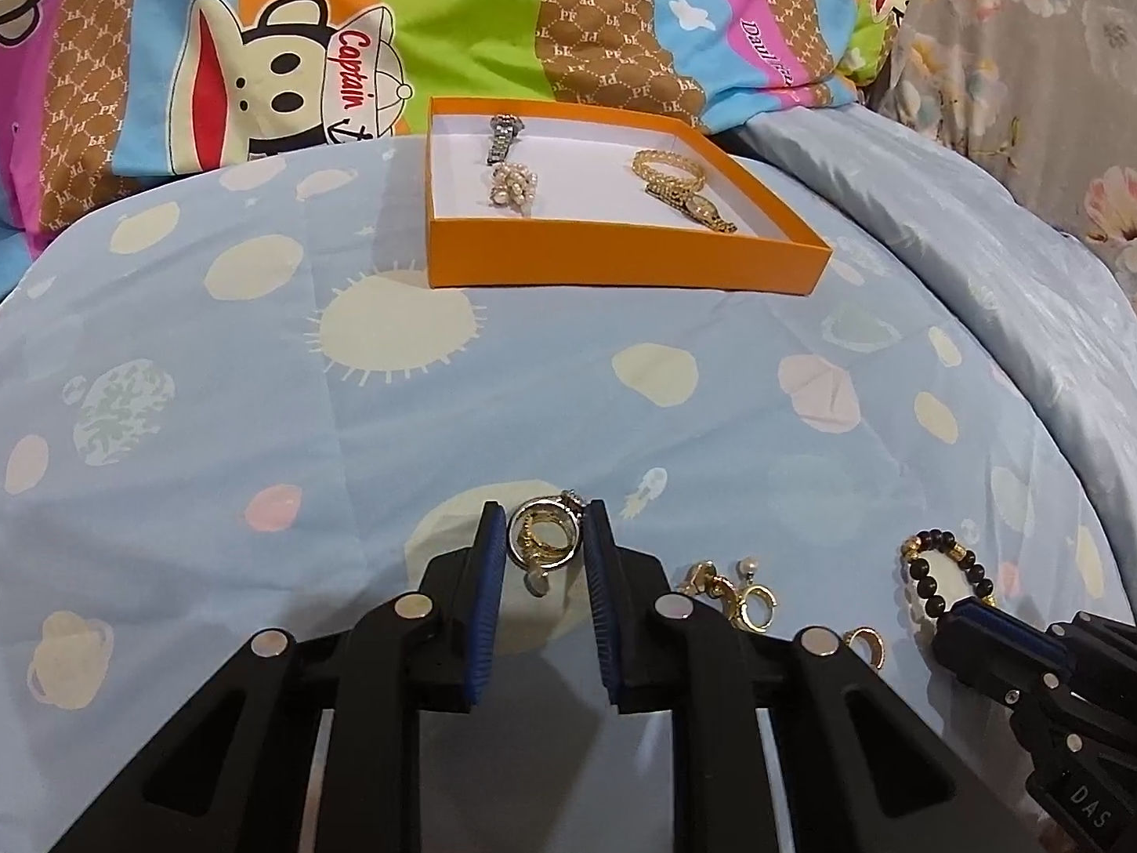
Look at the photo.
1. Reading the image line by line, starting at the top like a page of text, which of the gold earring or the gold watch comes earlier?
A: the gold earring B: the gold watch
B
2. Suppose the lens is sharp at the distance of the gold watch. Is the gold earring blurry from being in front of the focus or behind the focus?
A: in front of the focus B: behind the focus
A
